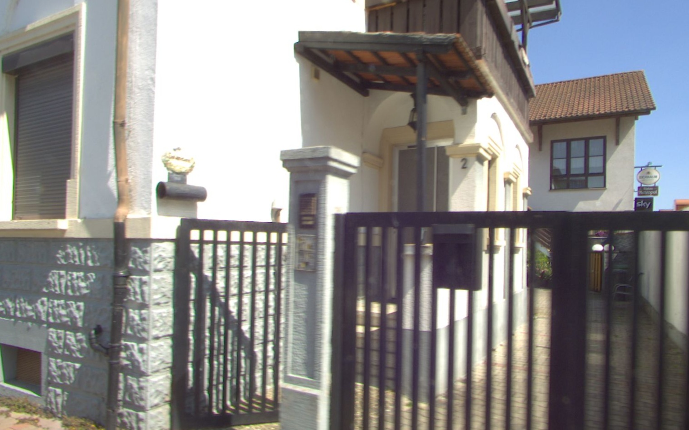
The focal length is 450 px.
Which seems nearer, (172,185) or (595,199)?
(172,185)

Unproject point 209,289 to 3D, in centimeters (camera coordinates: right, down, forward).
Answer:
(-109, 58, 363)

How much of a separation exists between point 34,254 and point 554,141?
20648 millimetres

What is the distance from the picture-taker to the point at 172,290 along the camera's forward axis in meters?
3.32

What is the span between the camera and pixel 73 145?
3.80 m

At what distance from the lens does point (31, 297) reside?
392cm

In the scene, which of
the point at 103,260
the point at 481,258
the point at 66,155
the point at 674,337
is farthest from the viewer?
the point at 674,337

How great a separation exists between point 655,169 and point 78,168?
68.6ft

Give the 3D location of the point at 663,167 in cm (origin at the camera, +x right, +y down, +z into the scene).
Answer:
(1310, -188, 1810)

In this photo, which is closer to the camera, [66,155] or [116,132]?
[116,132]

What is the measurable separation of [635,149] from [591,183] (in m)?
2.11

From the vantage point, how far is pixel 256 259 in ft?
13.7

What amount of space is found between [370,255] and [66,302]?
2.67 meters

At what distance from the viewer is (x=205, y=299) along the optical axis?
3.51 meters

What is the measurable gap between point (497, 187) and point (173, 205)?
4993mm

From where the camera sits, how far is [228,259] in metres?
3.85

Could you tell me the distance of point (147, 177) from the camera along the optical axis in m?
3.35

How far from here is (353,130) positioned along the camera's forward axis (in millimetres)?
5828

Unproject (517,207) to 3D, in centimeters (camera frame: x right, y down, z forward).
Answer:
(334, -13, 855)

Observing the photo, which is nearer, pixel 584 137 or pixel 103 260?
pixel 103 260

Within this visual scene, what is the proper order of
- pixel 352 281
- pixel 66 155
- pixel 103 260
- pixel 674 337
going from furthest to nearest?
1. pixel 674 337
2. pixel 66 155
3. pixel 103 260
4. pixel 352 281

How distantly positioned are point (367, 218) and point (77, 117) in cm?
272

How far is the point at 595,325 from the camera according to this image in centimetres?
910
